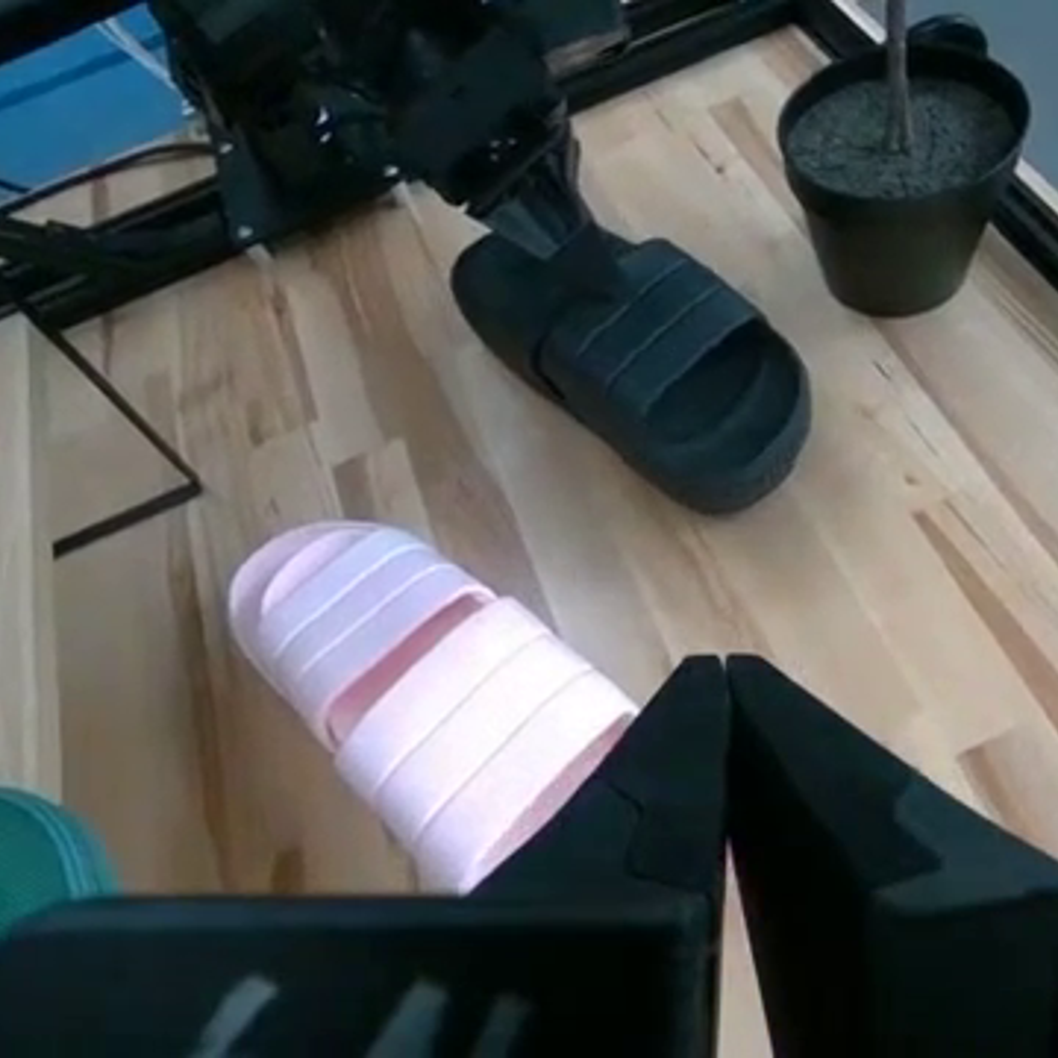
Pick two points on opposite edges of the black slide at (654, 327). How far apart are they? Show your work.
Actual size ~ 9.9 cm
Opposite edges: (580, 421), (704, 265)
Size in pixels = sqrt((704 - 580)**2 + (421 - 265)**2) = 199 px
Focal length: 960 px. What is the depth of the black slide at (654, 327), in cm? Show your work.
Depth = focal length * actual size / size in pixels = 960 * 9.9 / 199 = 47.8 cm
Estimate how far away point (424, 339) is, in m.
0.609
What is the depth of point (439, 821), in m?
0.343
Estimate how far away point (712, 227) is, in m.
0.615
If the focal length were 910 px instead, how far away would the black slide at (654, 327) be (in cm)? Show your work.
Depth = focal length * actual size / size in pixels = 910 * 9.9 / 199 = 45.3 cm
